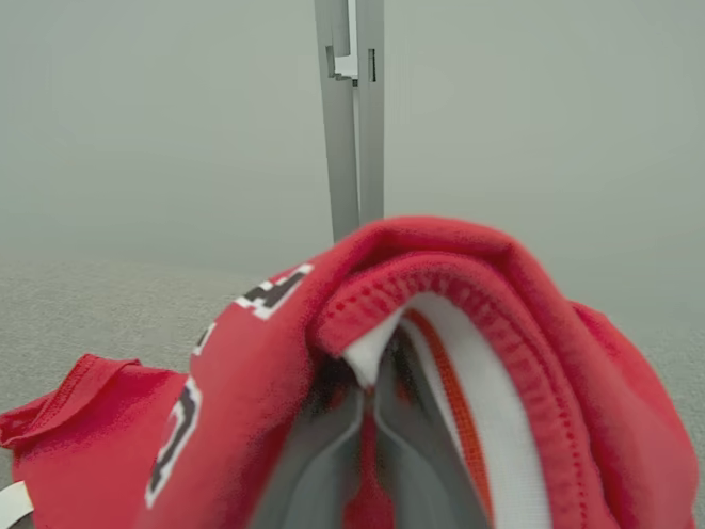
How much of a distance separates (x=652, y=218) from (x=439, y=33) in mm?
320

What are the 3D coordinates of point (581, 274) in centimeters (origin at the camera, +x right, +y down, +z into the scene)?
(29.2, 1.4, 67.0)

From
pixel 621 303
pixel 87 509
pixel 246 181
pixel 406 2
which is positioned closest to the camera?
pixel 87 509

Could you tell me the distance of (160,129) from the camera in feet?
2.444

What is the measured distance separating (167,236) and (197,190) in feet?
0.347

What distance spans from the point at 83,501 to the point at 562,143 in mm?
570

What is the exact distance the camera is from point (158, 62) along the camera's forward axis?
0.700 meters

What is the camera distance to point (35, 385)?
323mm

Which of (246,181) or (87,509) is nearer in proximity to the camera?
(87,509)

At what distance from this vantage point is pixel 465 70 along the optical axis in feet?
1.956

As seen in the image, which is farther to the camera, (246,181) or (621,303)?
(246,181)

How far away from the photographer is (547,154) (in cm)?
61.2

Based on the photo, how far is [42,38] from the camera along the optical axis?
2.375 feet

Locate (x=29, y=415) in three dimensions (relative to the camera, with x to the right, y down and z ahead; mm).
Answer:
(-174, 82, 276)

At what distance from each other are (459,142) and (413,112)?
0.212ft

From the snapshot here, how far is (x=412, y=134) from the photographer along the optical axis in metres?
0.649

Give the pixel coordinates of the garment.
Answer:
(581,421)

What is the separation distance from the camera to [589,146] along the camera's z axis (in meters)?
0.595
